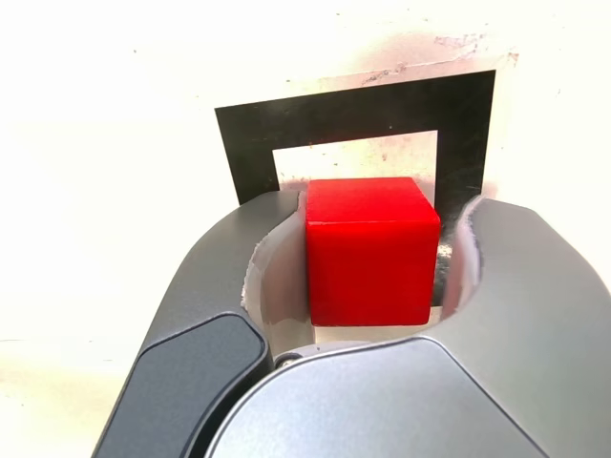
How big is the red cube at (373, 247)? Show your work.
Actual span ~ 5.3 cm
Opposite edges: (372, 179), (375, 325)
Apparent span = sqrt((375 - 372)**2 + (325 - 179)**2) = 146 px
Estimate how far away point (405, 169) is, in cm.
14.4
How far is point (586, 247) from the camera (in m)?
0.16
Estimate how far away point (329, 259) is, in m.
0.11
